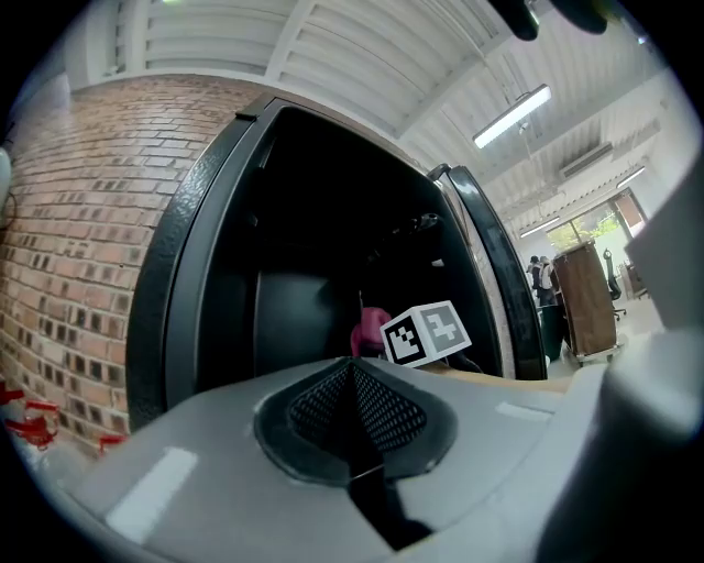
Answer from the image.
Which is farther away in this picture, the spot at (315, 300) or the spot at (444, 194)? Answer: spot at (315, 300)
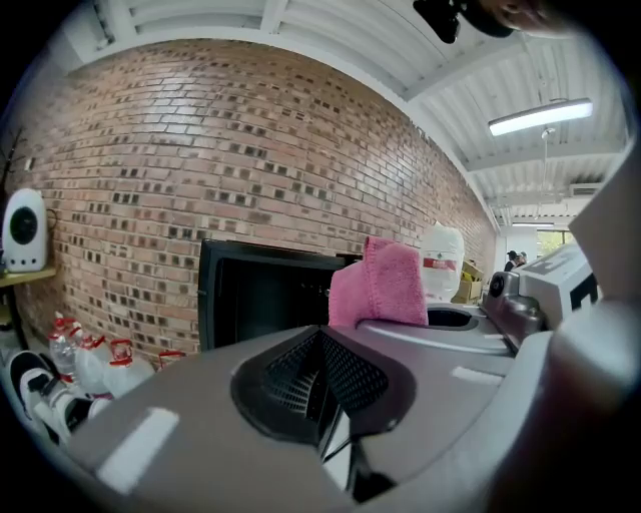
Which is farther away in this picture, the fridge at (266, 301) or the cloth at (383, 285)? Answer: fridge
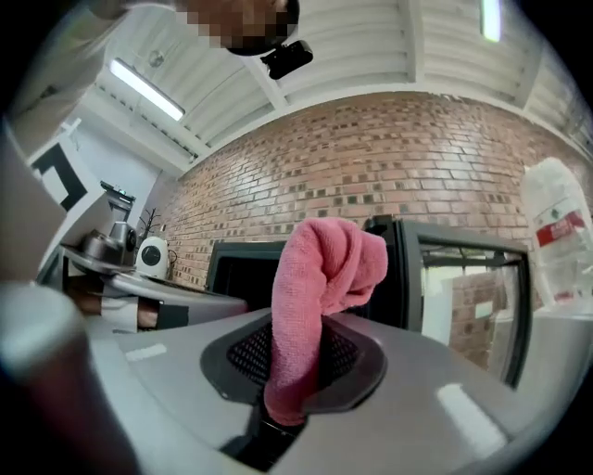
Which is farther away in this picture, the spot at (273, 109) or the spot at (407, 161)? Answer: spot at (273, 109)
